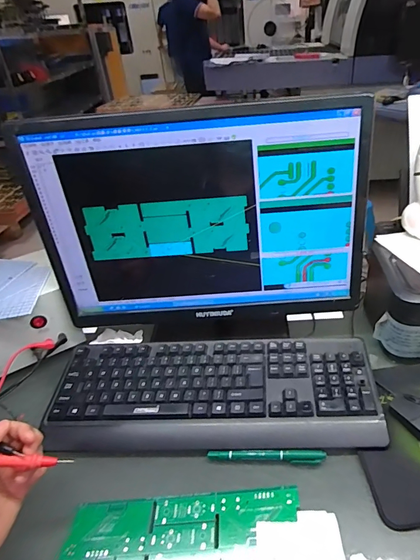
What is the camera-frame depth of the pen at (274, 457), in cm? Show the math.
Edge pixels: (206, 457), (326, 457)
True size parallel to the image plane ≈ 14.3 cm
Size in the image = 326 - 206 = 120 px
Focal length ≈ 380 px
Distance from the camera = focal length · true size / size in the image = 380 · 14.3 / 120 = 45.3 cm
